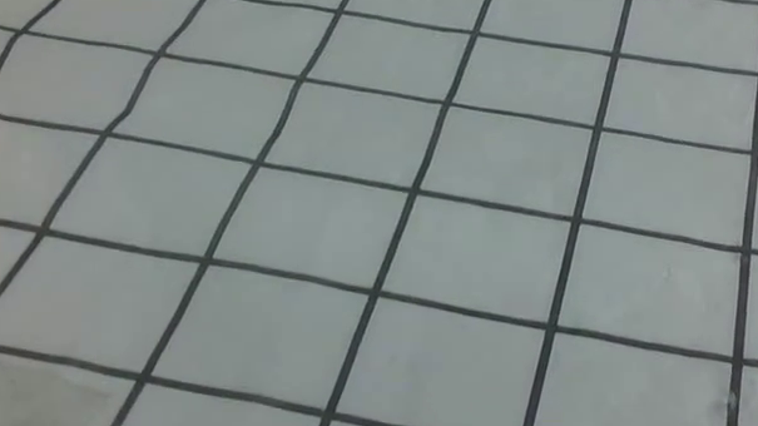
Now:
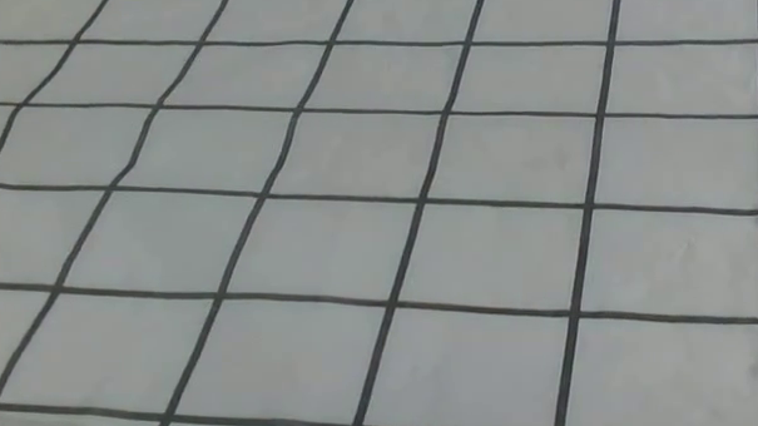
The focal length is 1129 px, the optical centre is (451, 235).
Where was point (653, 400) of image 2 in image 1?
[617, 424]
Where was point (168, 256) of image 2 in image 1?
[158, 212]
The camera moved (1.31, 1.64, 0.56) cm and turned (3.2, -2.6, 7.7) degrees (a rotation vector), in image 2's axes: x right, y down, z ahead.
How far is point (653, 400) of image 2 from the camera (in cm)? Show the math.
In image 1: (617, 424)
Lens distortion: small
Without the rotation = (617, 424) rotated by (-3.2, 2.6, -7.7) degrees = (700, 463)
Parallax in y = 463 − 400 = 63 px
Pixels from centre = 463 − 235 = 228 px
Depth = (focal length × move down − pixels from centre × move ahead) ÷ parallax = (1129 × 1.64 − 228 × 0.56) ÷ 63 = (1851.56 − 127.68) ÷ 63 = 1723.88 ÷ 63 = 27.4 cm
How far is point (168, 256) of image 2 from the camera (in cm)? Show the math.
In image 1: (158, 212)
Lens distortion: small
Without the rotation = (158, 212) rotated by (-3.2, 2.6, -7.7) degrees = (215, 311)
Parallax in y = 311 − 256 = 55 px
Pixels from centre = 311 − 235 = 76 px
Depth = (focal length × move down − pixels from centre × move ahead) ÷ parallax = (1129 × 1.64 − 76 × 0.56) ÷ 55 = (1851.56 − 42.56) ÷ 55 = 1809 ÷ 55 = 32.9 cm
